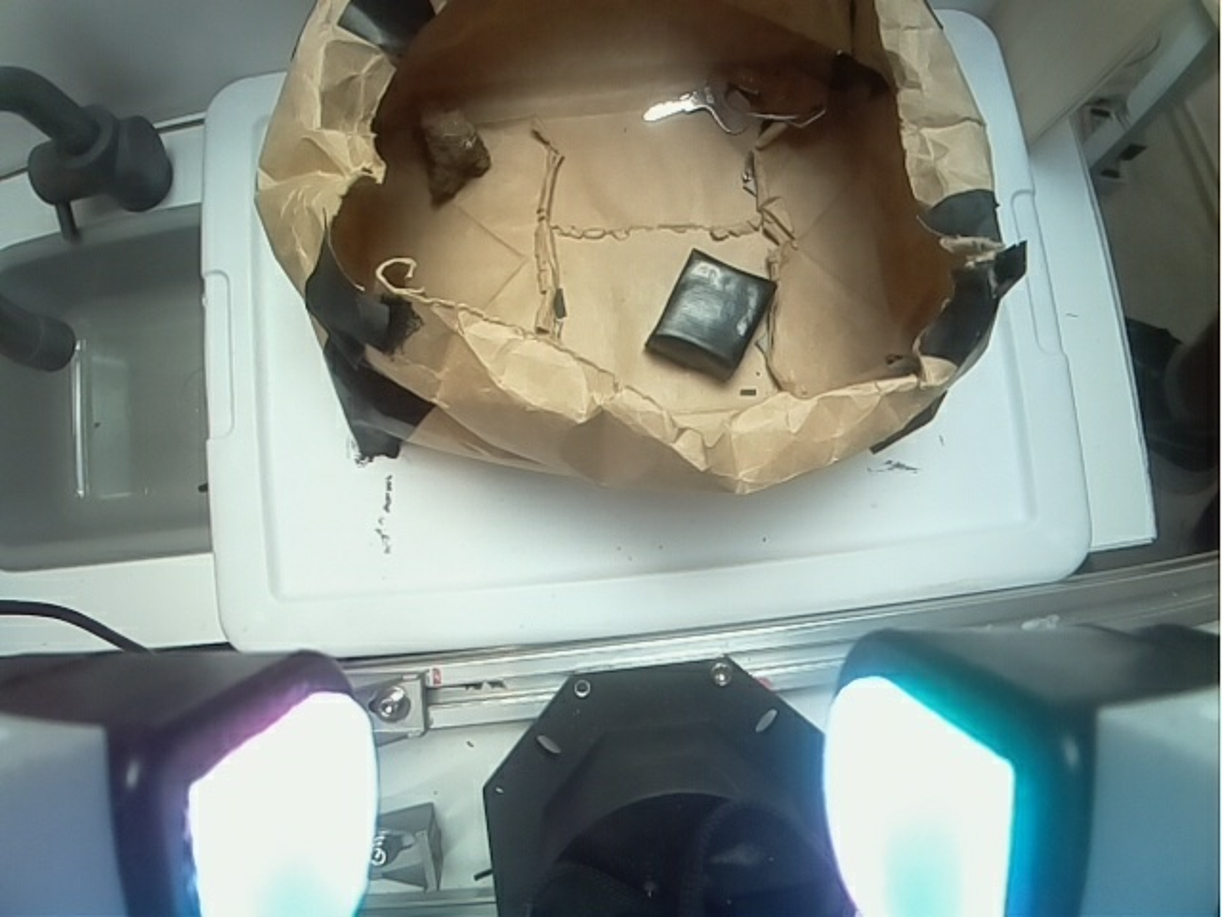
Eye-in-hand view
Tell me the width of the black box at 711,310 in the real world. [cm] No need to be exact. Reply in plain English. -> The width of the black box at 711,310 is 4cm.
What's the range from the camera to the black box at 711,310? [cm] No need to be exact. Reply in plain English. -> Looking through the camera, the black box at 711,310 is about 28cm away.
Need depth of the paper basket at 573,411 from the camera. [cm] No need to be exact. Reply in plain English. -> In camera coordinates, the paper basket at 573,411 has a depth of 18cm.
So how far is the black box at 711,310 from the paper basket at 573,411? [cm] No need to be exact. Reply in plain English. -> The real-world distance between the black box at 711,310 and the paper basket at 573,411 is approximately 12cm.
